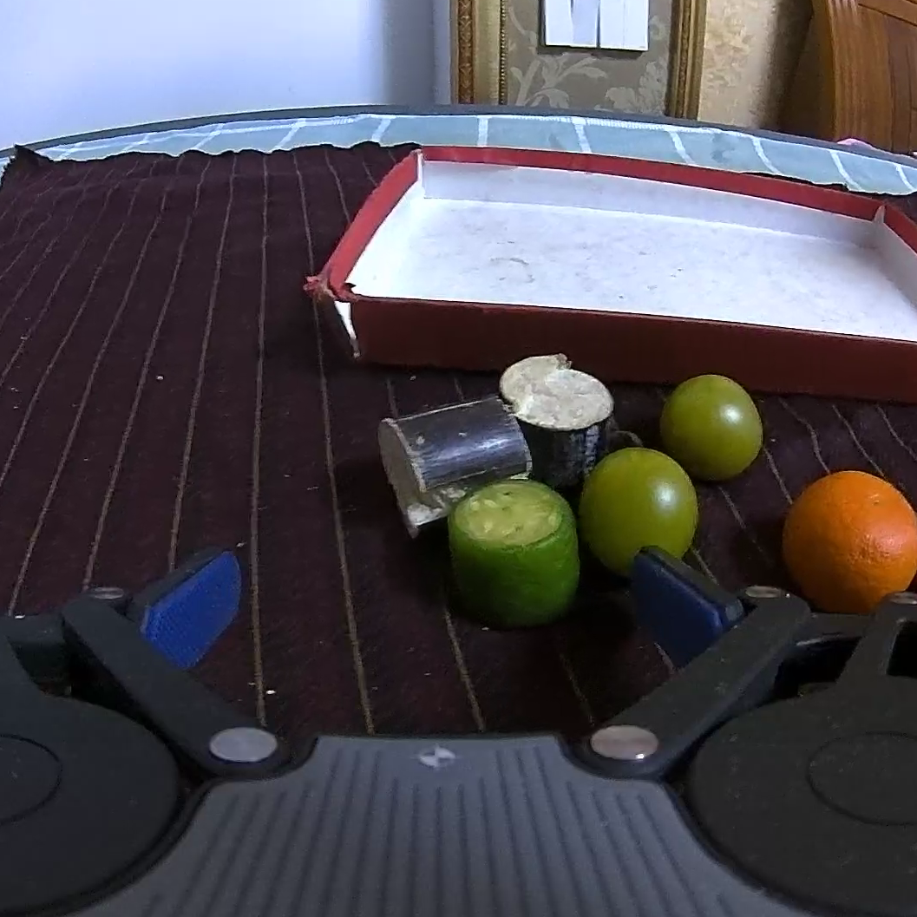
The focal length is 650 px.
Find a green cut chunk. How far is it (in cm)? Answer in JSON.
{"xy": [514, 554], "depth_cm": 15.0}
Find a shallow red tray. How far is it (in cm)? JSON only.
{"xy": [703, 359], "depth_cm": 22.3}
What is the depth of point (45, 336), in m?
0.280
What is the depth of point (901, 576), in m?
0.139
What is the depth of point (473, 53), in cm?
80.6
